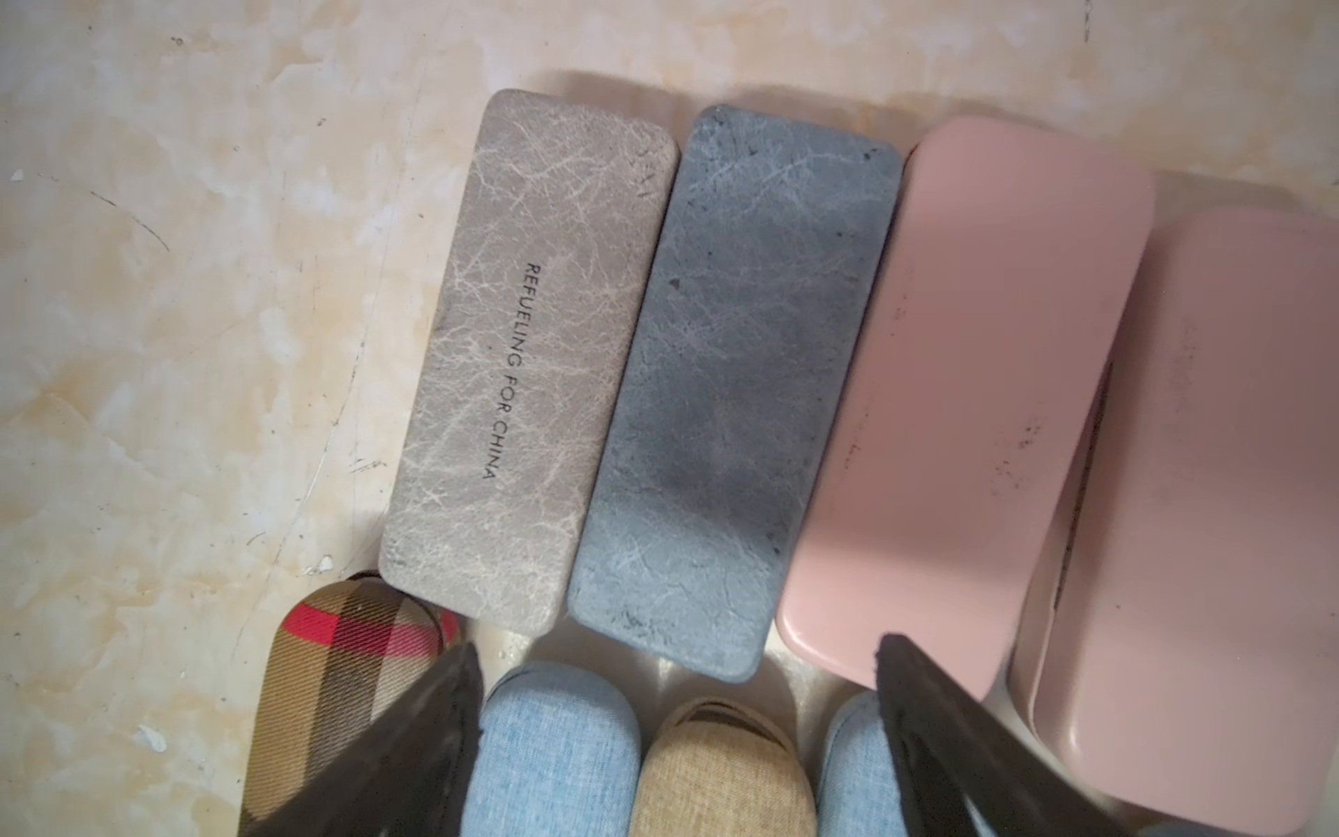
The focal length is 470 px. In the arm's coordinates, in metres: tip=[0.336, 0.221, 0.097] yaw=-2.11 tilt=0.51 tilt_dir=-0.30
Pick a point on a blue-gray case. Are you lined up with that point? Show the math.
Blue-gray case: at (724, 406)
Spot straight below the gripper: (696, 587)
Gap right in the picture ≈ 0.009 m
Gap up in the picture ≈ 0.055 m
Picture right, in the arm's axes = (cos(yaw), sin(yaw)) = (cos(-2.11), sin(-2.11)) = (-0.513, -0.858)
Picture up, in the arm's axes = (-sin(yaw), cos(yaw)) = (0.858, -0.513)
Move = gap right · picture right + gap up · picture up = 0.009 · (-0.513, -0.858) + 0.055 · (0.858, -0.513) = (0.043, -0.036) m
New position = tip + move = (0.336, 0.221) + (0.043, -0.036) = (0.379, 0.185) m
Distance to move = √(0.043² + (-0.036)²) = 0.056 m
Lined up (within 0.02 m)? 0.056 ≥ 0.02, so no
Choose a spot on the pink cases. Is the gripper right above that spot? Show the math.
Pink cases: at (978, 406)
Spot straight below the gripper: (696, 587)
Gap right in the picture ≈ 0.087 m
Gap up in the picture ≈ 0.055 m
Picture right, in the arm's axes = (cos(yaw), sin(yaw)) = (cos(-2.11), sin(-2.11)) = (-0.513, -0.858)
Picture up, in the arm's axes = (-sin(yaw), cos(yaw)) = (0.858, -0.513)
Move = gap right · picture right + gap up · picture up = 0.087 · (-0.513, -0.858) + 0.055 · (0.858, -0.513) = (0.003, -0.103) m
New position = tip + move = (0.336, 0.221) + (0.003, -0.103) = (0.339, 0.118) m
Distance to move = √(0.003² + (-0.103)²) = 0.103 m
Lined up (within 0.02 m)? 0.103 ≥ 0.02, so no
